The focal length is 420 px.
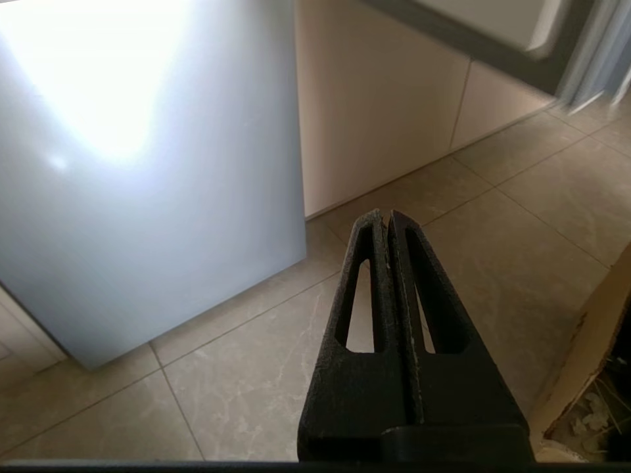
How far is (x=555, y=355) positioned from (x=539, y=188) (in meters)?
0.634

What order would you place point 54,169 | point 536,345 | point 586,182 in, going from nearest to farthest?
point 54,169 → point 536,345 → point 586,182

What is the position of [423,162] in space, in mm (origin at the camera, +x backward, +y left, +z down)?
(-1366, -357, -244)

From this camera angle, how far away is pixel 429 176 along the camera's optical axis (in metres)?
1.454

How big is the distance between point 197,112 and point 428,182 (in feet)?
2.968

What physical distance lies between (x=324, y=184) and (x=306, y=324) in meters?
0.381

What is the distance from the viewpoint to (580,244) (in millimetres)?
1216

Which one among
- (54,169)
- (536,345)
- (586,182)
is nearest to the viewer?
(54,169)

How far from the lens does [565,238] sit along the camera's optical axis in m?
1.234

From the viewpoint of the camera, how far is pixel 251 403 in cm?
96.3

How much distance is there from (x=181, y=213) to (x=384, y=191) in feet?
2.433

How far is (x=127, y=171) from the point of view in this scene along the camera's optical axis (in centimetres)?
75.0

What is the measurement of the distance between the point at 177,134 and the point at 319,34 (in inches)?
14.21

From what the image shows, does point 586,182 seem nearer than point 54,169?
No

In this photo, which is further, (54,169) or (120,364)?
(120,364)

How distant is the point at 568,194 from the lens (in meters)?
1.360

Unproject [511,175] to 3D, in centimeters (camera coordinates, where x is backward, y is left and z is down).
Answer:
(-143.9, -69.2, -21.8)

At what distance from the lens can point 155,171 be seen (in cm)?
77.7

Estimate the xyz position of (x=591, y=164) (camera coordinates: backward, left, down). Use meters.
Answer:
(-1.459, -1.010, -0.264)

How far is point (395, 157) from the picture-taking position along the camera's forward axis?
50.02 inches

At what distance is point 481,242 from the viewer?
124.0 cm

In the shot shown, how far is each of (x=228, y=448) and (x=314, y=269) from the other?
1.643 feet

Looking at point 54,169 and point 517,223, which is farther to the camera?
point 517,223
